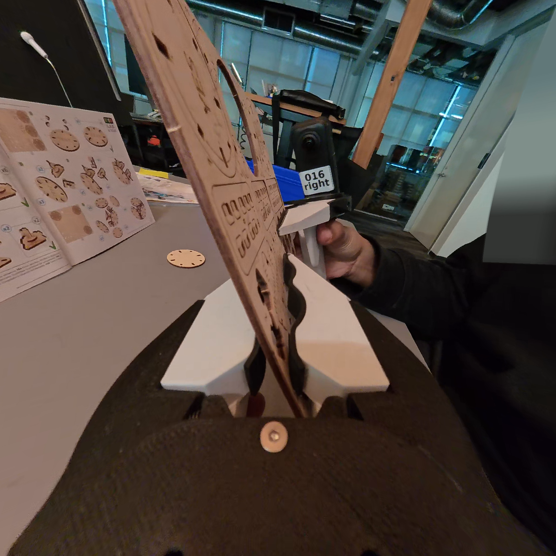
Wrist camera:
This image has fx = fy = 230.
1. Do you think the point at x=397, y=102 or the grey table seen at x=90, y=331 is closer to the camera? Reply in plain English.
From the camera's viewpoint, the closer of the point at x=397, y=102 and the grey table seen at x=90, y=331 is the grey table seen at x=90, y=331.
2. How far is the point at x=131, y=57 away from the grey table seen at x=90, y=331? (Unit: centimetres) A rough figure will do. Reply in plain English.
The estimated distance from the grey table seen at x=90, y=331 to the point at x=131, y=57 is 713 centimetres.
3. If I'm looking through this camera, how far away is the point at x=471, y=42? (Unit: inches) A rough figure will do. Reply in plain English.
From the lens, the point at x=471, y=42 is about 119 inches away.
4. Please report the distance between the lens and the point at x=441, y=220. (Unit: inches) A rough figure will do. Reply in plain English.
The point at x=441, y=220 appears at a camera distance of 128 inches.
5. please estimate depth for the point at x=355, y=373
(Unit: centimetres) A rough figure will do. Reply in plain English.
The point at x=355, y=373 sits 7 centimetres from the camera.
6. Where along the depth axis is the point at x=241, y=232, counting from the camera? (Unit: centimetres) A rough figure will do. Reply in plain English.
The point at x=241, y=232 lies at roughly 8 centimetres from the camera.
